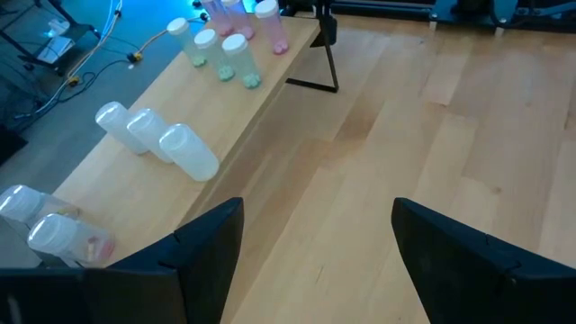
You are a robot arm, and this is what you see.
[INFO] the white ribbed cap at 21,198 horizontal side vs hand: left
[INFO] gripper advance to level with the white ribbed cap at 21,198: 6.3 inches
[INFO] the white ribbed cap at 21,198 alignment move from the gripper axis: left by 10.9 inches, then down by 2.9 inches
